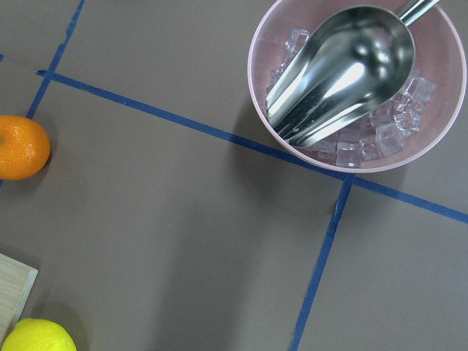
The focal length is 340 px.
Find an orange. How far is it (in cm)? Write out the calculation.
Pixel: (25, 144)
Edge pixels: (25, 117), (25, 178)
Apparent size = 178 - 117 = 61 px
Actual size ≈ 7.1 cm
Distance = focal length * actual size / apparent size = 340 * 7.1 / 61 = 39.6 cm
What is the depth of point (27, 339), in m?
0.347
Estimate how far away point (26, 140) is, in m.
0.384
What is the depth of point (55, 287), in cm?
39.9
